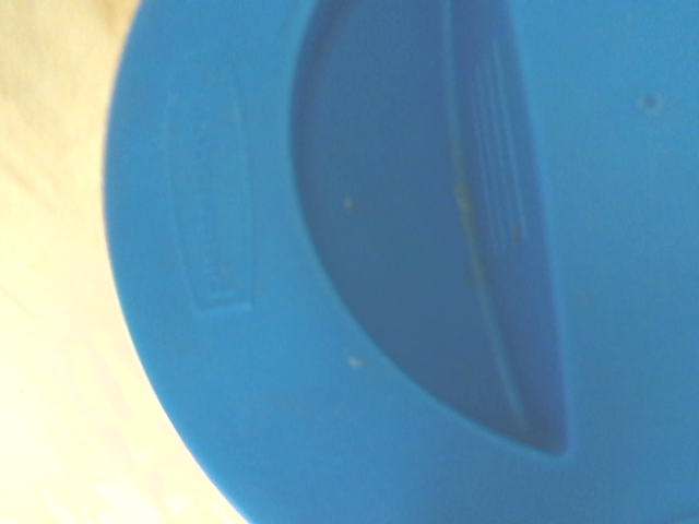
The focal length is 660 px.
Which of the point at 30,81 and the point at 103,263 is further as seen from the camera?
the point at 103,263

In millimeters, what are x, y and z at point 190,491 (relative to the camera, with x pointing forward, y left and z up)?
(499, 120, -176)

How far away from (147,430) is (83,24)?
274 mm

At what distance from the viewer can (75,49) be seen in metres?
0.292

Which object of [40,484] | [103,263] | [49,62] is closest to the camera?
[49,62]

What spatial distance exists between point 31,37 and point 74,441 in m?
0.267

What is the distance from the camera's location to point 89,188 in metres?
0.335

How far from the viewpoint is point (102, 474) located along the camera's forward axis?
46.1 centimetres

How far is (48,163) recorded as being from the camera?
32.1cm

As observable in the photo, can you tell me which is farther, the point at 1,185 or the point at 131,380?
the point at 131,380

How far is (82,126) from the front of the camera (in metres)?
0.314

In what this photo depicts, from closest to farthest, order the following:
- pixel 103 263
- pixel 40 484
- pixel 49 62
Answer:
pixel 49 62 → pixel 103 263 → pixel 40 484

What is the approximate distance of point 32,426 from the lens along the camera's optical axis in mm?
419

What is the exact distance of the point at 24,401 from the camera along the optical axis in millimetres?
406

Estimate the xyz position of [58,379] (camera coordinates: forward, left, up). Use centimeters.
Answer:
(40.3, 17.6, -7.5)

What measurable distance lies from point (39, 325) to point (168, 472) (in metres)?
0.162

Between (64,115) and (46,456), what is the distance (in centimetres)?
24.5

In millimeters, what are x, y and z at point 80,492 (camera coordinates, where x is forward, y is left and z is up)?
(465, 188, -165)

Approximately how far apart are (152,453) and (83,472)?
0.150 feet

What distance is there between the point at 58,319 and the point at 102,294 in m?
0.029

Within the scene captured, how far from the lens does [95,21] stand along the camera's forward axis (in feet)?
0.940

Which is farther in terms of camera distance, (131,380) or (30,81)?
(131,380)

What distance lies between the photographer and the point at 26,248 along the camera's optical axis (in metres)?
0.345
